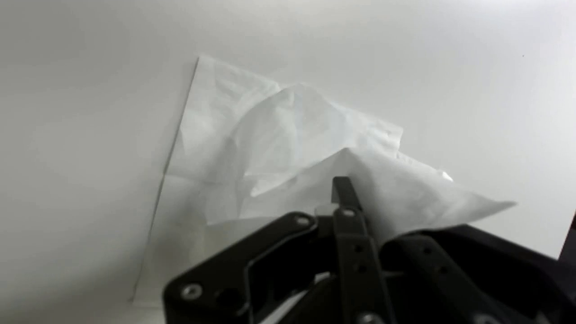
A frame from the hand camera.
point (259, 173) depth: 0.28 meters.
more remote of point (133, 153) and point (427, 255): Point (133, 153).
lens-to-point (120, 31) distance: 0.22 meters.
sensor-to-point (124, 223) distance: 0.25 meters.
camera range to point (105, 286): 0.25 meters.
viewer distance to point (231, 184): 0.27 meters.
